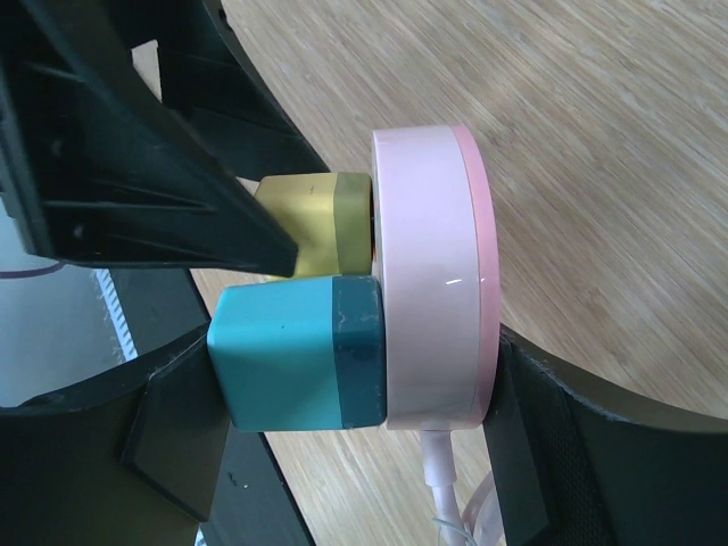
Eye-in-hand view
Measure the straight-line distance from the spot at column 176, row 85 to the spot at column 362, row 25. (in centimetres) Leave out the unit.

19.6

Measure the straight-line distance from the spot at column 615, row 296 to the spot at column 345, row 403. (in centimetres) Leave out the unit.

17.4

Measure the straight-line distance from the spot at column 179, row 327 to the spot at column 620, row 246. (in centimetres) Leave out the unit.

36.7

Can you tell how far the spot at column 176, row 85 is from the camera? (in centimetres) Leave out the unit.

18.3

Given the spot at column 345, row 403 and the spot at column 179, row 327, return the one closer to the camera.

spot at column 345, row 403

